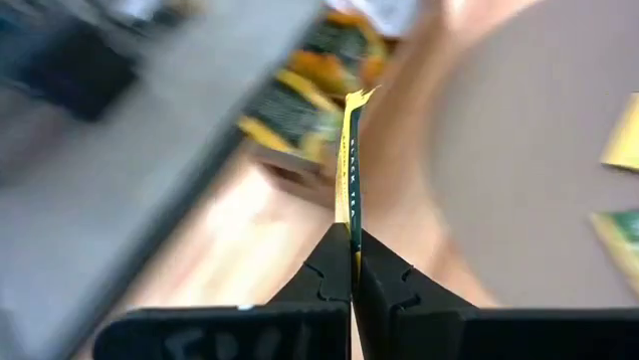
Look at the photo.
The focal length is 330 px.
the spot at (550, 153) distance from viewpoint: 24.1 cm.
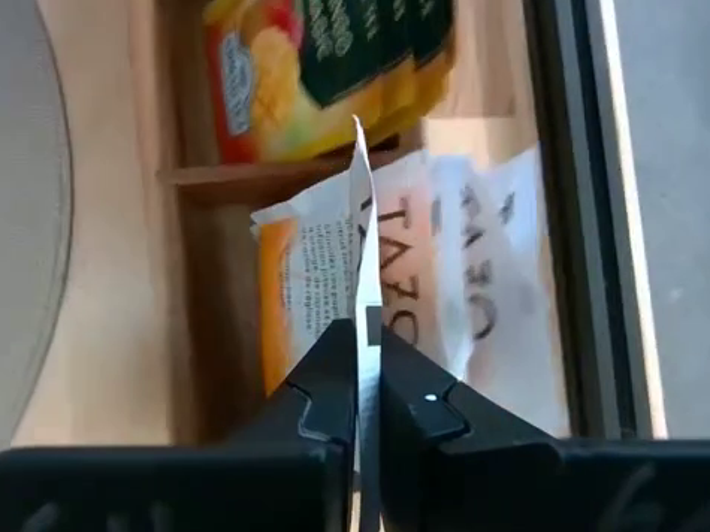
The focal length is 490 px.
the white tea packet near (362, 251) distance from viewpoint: 9.9 cm.
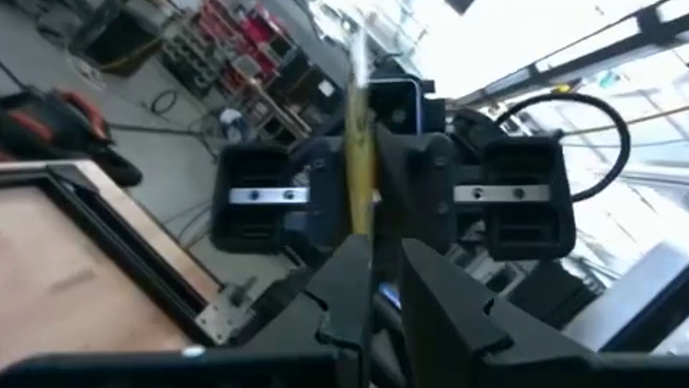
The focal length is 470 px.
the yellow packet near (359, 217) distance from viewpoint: 16.9 cm.
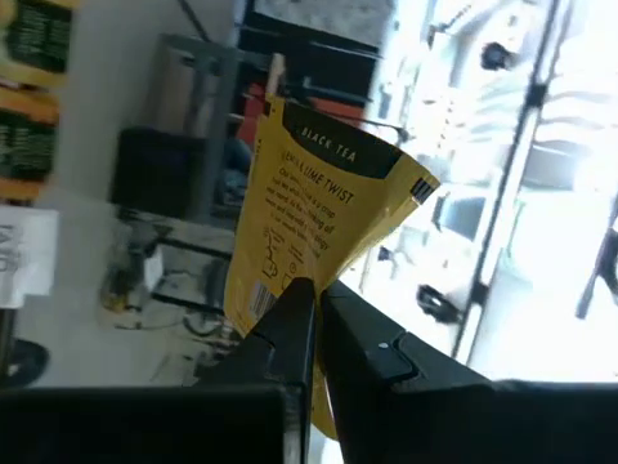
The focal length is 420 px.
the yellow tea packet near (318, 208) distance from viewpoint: 10.2 cm.
